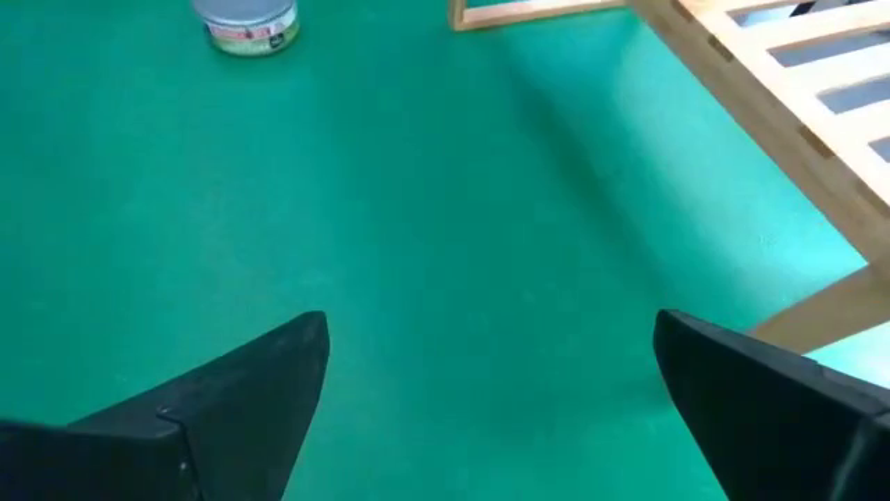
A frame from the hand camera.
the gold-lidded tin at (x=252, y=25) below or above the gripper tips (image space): above
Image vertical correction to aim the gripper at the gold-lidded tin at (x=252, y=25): up
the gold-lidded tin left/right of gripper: left
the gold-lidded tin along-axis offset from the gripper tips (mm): 333
